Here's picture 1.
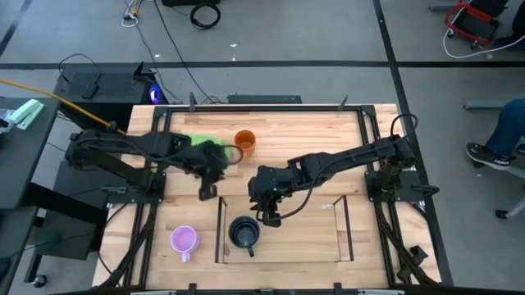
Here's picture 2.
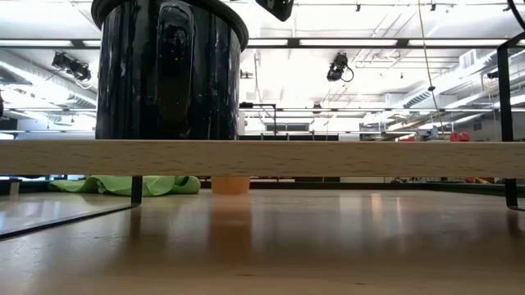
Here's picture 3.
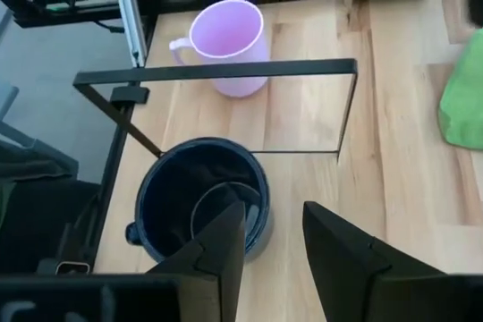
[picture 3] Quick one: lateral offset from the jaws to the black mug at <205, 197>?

Around 5.5 cm left.

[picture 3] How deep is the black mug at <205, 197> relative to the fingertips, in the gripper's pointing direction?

15.5 cm more.

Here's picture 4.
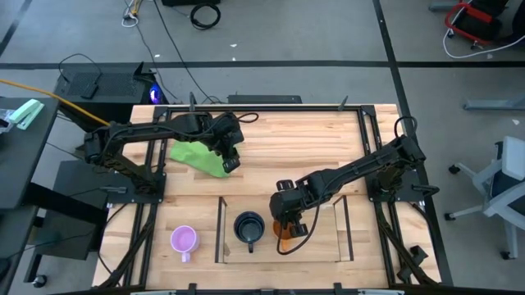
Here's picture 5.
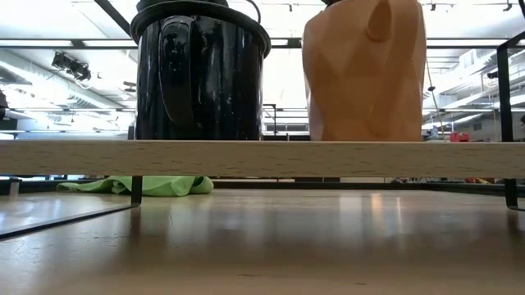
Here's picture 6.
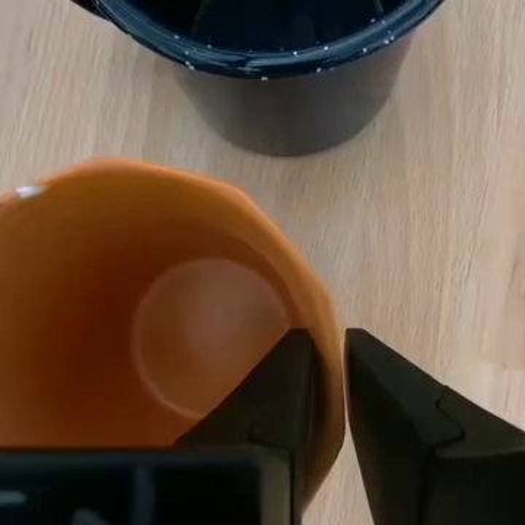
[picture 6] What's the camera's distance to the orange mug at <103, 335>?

About 14.1 cm from the camera.

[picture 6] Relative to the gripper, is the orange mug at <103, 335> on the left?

yes

